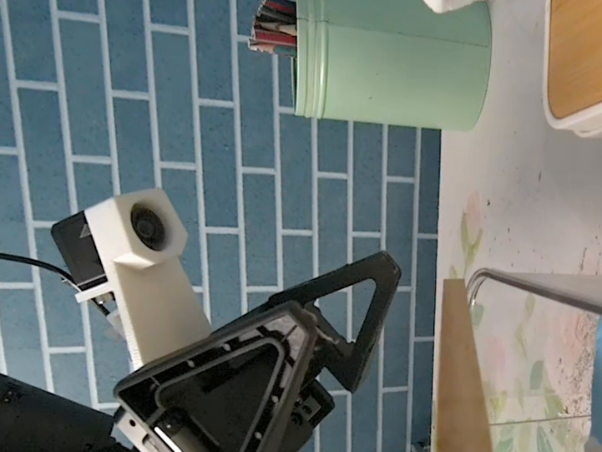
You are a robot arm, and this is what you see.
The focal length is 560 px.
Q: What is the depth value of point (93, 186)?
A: Point (93, 186) sits about 669 millimeters away.
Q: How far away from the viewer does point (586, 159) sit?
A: It's roughly 317 millimeters from the lens.
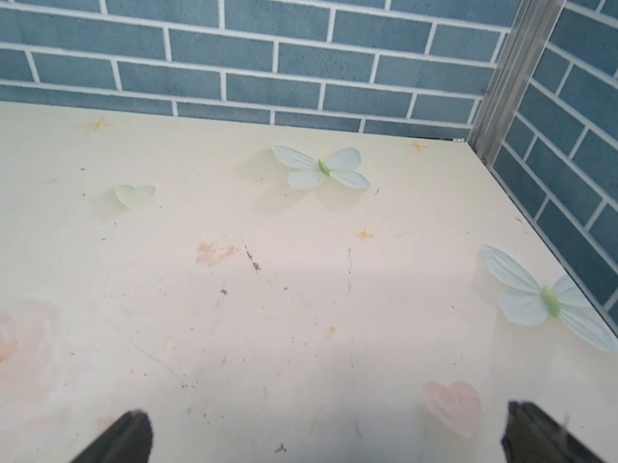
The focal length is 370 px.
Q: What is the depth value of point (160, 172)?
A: Point (160, 172) sits about 365 millimeters away.
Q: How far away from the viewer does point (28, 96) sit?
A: It's roughly 464 millimeters from the lens.
